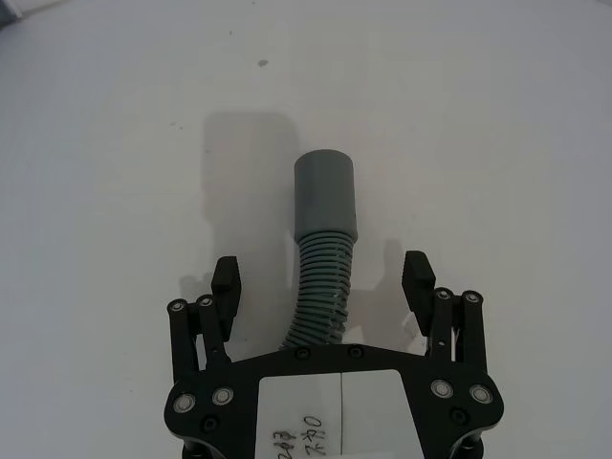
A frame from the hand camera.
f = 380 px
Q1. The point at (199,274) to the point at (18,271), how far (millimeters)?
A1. Just about 88 mm.

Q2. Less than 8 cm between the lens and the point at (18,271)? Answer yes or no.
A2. no

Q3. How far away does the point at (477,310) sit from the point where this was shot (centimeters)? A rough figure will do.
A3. About 15 cm.

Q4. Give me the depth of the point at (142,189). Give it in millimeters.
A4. Maybe 195 mm.

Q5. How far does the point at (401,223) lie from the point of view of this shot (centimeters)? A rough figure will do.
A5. That's 20 cm.

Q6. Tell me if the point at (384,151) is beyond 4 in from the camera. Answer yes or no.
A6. yes

